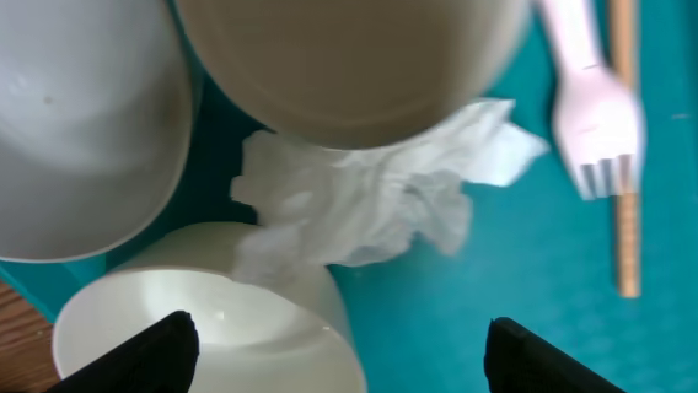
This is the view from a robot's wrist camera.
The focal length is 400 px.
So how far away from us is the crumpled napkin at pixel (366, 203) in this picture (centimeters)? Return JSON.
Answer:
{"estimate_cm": 13.4}
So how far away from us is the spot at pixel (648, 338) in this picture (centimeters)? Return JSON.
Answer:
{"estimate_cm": 20.6}
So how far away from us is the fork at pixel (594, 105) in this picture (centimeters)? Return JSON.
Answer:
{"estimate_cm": 13.7}
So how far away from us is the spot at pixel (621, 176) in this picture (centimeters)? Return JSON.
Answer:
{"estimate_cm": 15.3}
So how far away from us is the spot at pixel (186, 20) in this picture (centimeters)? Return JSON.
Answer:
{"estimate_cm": 6.3}
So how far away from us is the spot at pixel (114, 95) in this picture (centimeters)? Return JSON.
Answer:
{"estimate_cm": 14.3}
